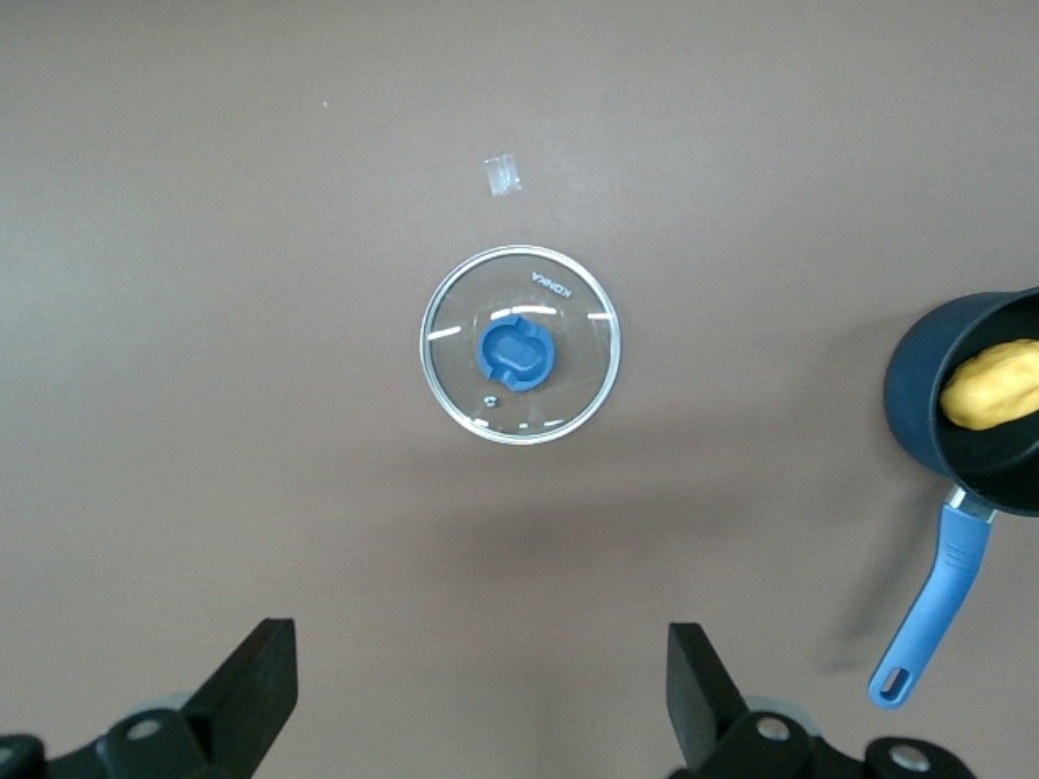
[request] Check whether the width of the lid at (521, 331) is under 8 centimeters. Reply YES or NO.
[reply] NO
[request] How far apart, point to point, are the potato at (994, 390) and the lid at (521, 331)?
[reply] 36.6 centimeters
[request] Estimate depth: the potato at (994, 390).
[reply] 47.4 centimeters
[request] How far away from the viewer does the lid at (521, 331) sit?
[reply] 52.3 centimeters
